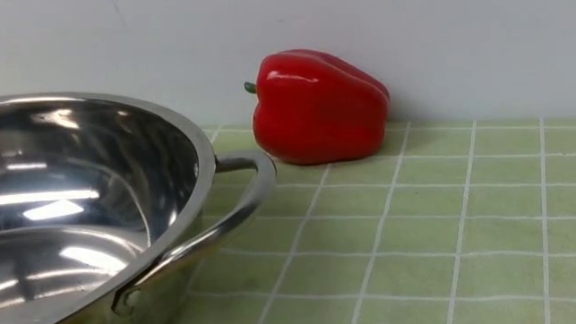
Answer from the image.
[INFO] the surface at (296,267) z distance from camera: 44.4 cm
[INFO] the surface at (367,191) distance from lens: 51.1 cm
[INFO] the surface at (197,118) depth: 63.9 cm
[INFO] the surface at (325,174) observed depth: 54.4 cm
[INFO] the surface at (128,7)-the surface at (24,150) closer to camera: the surface at (24,150)
